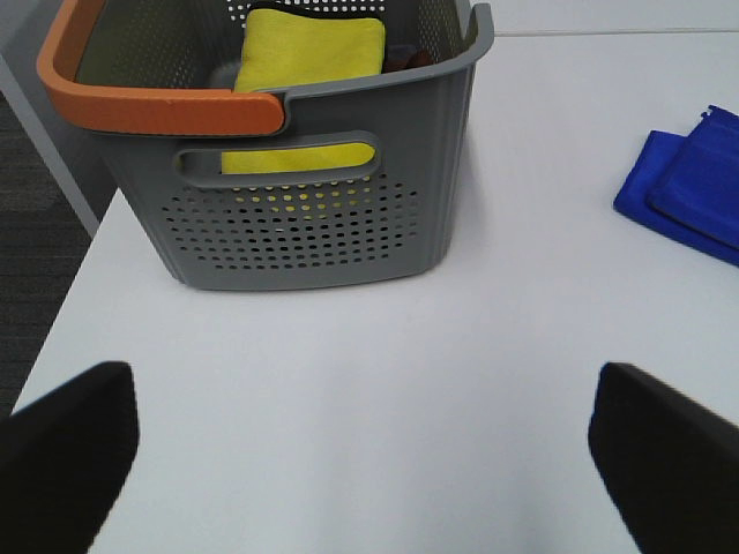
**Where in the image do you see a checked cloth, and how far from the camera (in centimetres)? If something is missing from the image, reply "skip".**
skip

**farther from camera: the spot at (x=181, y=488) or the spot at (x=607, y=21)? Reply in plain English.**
The spot at (x=607, y=21) is the farther one.

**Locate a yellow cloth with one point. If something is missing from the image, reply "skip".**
(x=308, y=47)

